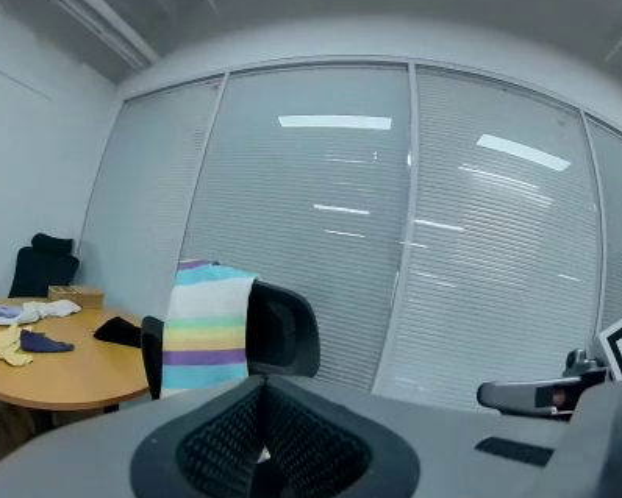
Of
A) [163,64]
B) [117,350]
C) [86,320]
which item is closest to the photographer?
[117,350]

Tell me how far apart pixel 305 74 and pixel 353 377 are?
5.131 feet

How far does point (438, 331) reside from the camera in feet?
2.957

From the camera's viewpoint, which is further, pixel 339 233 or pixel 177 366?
pixel 339 233

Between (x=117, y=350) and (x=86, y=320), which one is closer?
(x=117, y=350)

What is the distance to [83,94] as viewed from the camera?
1.200 metres

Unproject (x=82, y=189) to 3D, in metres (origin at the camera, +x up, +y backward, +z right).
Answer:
(0.509, -1.294, -1.758)

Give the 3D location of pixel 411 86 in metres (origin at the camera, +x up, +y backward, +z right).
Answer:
(0.819, -1.077, 0.541)

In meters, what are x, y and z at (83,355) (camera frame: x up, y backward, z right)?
(-0.356, -0.509, -0.735)

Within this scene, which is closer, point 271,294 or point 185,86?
point 271,294

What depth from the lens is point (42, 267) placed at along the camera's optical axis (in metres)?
1.021

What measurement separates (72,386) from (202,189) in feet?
3.487

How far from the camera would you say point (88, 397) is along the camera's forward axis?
35.9cm

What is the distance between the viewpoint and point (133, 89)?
4.733ft

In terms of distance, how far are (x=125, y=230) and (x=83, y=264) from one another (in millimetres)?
543

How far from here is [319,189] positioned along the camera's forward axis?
107.4cm

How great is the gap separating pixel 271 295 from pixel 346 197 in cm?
77.1

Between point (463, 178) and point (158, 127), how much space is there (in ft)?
5.917

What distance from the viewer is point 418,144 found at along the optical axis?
102.8 cm

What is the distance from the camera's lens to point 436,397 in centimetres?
85.3

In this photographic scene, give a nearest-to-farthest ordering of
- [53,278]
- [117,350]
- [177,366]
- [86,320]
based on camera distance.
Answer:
[177,366], [117,350], [86,320], [53,278]

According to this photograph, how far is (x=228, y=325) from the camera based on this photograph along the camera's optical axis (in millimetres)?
326

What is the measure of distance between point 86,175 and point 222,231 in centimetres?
143.1
